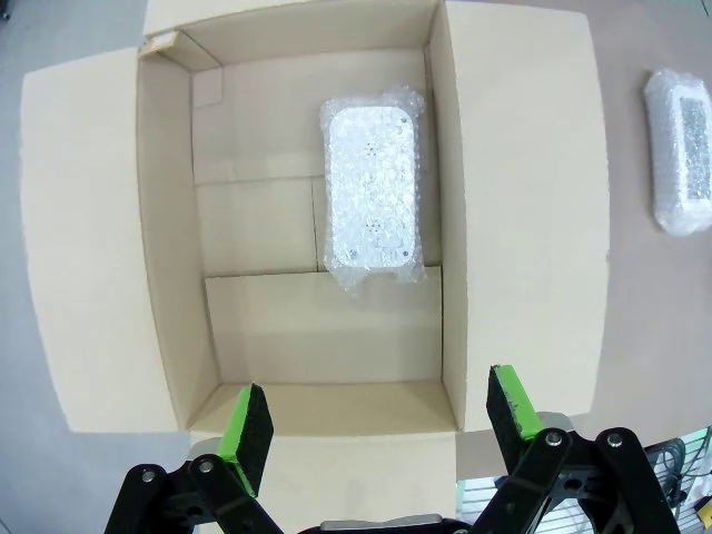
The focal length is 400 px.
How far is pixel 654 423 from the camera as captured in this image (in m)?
0.415

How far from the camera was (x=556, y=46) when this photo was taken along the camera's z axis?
0.247 m

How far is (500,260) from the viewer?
0.283 meters

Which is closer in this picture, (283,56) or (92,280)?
(92,280)

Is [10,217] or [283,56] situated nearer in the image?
[283,56]

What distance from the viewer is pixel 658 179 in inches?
13.39

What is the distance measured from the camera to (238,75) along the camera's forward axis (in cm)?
36.6

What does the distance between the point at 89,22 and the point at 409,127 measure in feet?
1.449

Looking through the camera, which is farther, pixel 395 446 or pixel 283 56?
pixel 283 56

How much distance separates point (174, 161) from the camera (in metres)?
0.346

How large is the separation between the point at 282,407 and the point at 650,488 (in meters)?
0.356

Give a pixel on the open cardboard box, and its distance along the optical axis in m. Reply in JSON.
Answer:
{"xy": [523, 199], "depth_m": 0.273}

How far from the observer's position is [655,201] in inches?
13.79

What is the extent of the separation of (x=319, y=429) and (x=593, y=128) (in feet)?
1.119

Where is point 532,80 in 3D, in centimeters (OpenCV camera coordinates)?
(13.0, -14.0, 25.5)

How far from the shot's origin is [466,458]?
436 millimetres

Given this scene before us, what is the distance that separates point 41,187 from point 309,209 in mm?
258

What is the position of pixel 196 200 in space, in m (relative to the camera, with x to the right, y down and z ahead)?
(-0.167, -0.073, 0.395)
